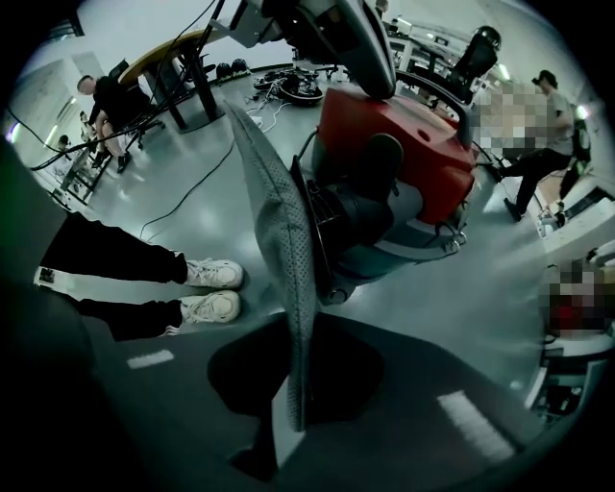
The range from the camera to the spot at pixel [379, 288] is 43.9 centimetres.
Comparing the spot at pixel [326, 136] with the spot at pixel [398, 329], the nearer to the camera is the spot at pixel [326, 136].
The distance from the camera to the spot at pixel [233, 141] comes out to 72.3 centimetres.
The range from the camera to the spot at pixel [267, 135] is 73.8 centimetres.
